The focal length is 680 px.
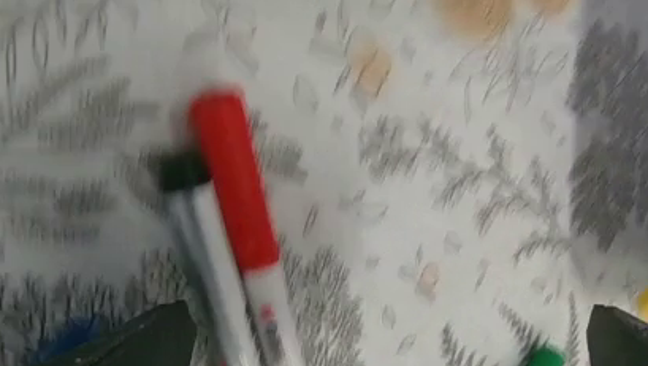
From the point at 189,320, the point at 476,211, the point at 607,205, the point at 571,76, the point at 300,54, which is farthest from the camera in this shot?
the point at 607,205

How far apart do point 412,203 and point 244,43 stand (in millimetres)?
69

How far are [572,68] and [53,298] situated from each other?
0.192 meters

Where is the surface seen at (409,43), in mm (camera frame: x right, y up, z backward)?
(25, 40, -198)

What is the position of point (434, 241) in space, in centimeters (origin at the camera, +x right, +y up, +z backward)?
(3.5, -1.8, -20.9)

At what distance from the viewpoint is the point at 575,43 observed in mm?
247

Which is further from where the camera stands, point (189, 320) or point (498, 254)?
point (498, 254)

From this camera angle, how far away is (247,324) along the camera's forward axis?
0.525 feet

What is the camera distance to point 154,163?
0.154m

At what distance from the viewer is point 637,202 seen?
11.20 inches

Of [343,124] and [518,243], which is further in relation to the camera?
[518,243]

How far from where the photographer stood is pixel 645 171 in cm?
28.6

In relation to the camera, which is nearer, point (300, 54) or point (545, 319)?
point (300, 54)

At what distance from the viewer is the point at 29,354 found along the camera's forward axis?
14.1 centimetres

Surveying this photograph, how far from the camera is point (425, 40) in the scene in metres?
0.201

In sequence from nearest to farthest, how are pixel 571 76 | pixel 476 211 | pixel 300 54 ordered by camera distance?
pixel 300 54, pixel 476 211, pixel 571 76

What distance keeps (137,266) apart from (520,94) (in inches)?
5.55

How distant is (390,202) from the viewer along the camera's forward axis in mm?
197

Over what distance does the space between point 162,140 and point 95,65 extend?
0.020 metres

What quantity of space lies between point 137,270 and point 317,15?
0.254 feet

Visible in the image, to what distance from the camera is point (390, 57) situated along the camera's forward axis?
7.63 inches

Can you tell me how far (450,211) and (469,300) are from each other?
0.032 metres

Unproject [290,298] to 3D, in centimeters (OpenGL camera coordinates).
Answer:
(-0.8, -3.0, -17.8)
